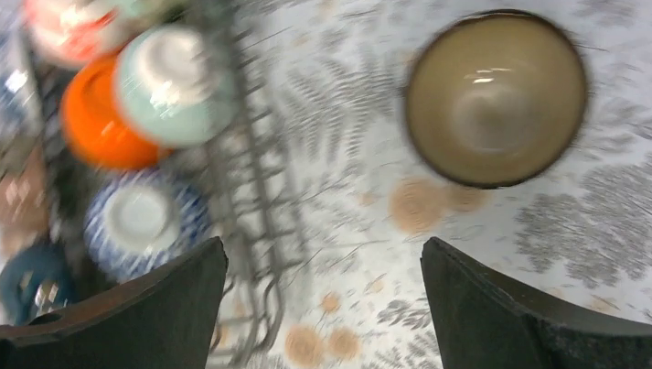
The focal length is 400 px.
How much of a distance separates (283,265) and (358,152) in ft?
0.431

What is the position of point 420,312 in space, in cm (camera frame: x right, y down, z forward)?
(7.8, 10.7, 32.6)

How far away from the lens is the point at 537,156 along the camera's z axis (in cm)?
24.2

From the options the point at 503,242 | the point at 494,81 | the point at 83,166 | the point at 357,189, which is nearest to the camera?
the point at 494,81

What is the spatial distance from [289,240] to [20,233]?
0.320m

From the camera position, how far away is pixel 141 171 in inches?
14.69

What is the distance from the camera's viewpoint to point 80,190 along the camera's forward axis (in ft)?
1.558

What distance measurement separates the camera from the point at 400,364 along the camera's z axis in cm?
33.2

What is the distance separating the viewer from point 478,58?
257 millimetres

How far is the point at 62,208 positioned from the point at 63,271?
89 mm

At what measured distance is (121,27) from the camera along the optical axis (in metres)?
0.398

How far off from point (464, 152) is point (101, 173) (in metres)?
0.428

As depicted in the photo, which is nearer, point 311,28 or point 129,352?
point 129,352

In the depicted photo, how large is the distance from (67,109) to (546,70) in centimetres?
40.8

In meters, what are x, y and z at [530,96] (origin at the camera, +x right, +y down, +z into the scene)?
(0.128, -0.055, 0.248)

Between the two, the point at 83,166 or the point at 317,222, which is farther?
the point at 83,166

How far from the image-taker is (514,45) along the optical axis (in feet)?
0.817

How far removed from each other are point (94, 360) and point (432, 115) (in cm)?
24.2

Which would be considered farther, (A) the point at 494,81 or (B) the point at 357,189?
(B) the point at 357,189

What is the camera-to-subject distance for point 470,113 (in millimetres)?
260

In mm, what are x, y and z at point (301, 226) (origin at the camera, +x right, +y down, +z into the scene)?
(-23, 40, 374)

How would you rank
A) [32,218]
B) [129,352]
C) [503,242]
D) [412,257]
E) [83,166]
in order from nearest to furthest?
[129,352] → [503,242] → [412,257] → [32,218] → [83,166]

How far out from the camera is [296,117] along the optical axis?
378 mm
